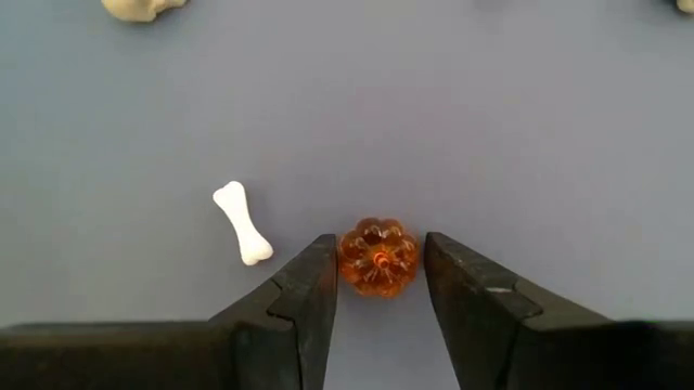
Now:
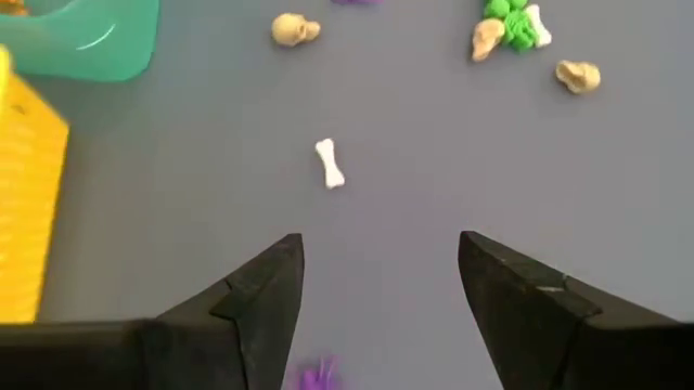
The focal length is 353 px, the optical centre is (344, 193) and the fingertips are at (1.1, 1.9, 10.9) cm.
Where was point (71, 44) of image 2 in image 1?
out of view
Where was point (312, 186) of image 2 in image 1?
[220, 265]
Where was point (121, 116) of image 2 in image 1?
out of view
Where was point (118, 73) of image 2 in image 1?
out of view
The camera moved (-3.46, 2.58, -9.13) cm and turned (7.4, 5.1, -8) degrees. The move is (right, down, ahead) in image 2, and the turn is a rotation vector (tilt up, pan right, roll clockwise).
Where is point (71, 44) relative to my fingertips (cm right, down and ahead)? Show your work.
In image 1: out of view, so can't triangulate
Depth: about 13.3 cm
Right of the camera = (x - centre x) * depth / focal length = (71 - 344) * 13.3 / 353 = -10.3 cm
Down from the camera = (y - centre y) * depth / focal length = (44 - 193) * 13.3 / 353 = -5.6 cm
Offset = (right, down, depth) - fingertips = (-10.3, -5.6, 13.3) - (1.1, 1.9, 10.9) = (-11.4, -7.5, 2.4) cm
Between the fingers? no
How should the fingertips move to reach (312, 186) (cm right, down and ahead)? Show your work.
In image 1: (220, 265)
Lens distortion: small
Corrected for the turn = (220, 265) rotated by (-7.4, -5.1, 8) degrees = (166, 296)
Parallax in x = 166 - 312 = -146 px
Pixels from centre = 166 - 344 = -178 px
Depth = (focal length * move right - pixels from centre * move ahead) / parallax = (353 * (-3.46) - (-178) * (-9.13)) / (-146) = (-1221.38 - 1625.14) / (-146) = -2846.52 / (-146) = 19.5 cm
Right of the camera = (x - centre x) * depth / focal length = (312 - 344) * 19.5 / 353 = -1.8 cm
Down from the camera = (y - centre y) * depth / focal length = (186 - 193) * 19.5 / 353 = -0.4 cm
Offset = (right, down, depth) - fingertips = (-1.8, -0.4, 19.5) - (1.1, 1.9, 10.9) = (-2.9, -2.3, 8.6) cm
Between the fingers? no
